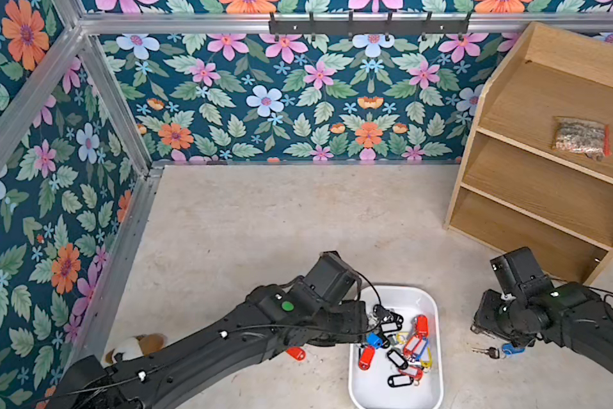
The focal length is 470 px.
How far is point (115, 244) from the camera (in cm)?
112.8
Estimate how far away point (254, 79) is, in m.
1.072
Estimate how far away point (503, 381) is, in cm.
87.6
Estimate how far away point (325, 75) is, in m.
1.070
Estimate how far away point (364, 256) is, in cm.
105.5
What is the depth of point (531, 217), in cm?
91.4
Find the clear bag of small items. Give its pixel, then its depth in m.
(591, 138), 0.791 m
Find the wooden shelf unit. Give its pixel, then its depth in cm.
(575, 141), 79.9 cm
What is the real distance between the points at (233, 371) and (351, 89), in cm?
74.7
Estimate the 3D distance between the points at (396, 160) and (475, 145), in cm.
39.7
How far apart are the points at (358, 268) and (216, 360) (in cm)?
57.2
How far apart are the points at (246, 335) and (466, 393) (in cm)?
51.1
